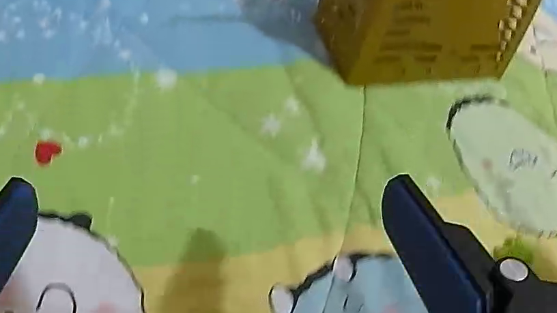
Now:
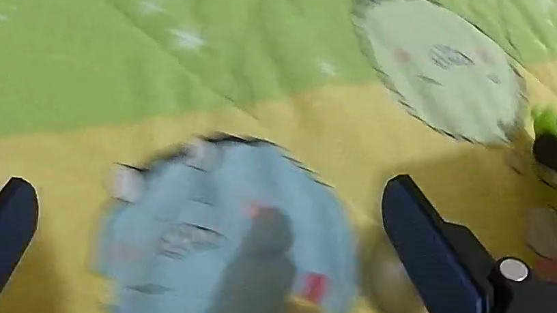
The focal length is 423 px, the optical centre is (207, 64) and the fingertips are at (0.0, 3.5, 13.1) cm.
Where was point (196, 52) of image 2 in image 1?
[322, 172]
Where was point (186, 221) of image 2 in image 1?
out of view
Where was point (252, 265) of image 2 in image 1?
out of view
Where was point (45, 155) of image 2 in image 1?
[201, 280]
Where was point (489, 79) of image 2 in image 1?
[551, 176]
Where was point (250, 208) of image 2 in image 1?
out of view
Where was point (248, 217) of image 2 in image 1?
out of view
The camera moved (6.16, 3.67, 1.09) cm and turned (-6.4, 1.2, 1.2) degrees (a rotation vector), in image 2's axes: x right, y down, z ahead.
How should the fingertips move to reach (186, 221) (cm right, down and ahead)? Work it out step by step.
In image 1: out of view, so can't triangulate
Estimated depth ≈ 14.8 cm
Right of the camera ≈ -0.8 cm
Down from the camera ≈ 5.8 cm
From the fingertips = (right, down, depth) - fingertips = (-0.8, 5.8, 14.8) - (0.0, 3.5, 13.1) = (-0.8, 2.3, 1.7) cm
If I closed now, would that point be between the fingertips? no
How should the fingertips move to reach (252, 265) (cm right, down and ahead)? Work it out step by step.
In image 1: out of view, so can't triangulate
Estimated depth ≈ 13.7 cm
Right of the camera ≈ 1.6 cm
Down from the camera ≈ 7.1 cm
From the fingertips = (right, down, depth) - fingertips = (1.6, 7.1, 13.7) - (0.0, 3.5, 13.1) = (1.6, 3.6, 0.6) cm
If I closed now, would that point be between the fingertips? no
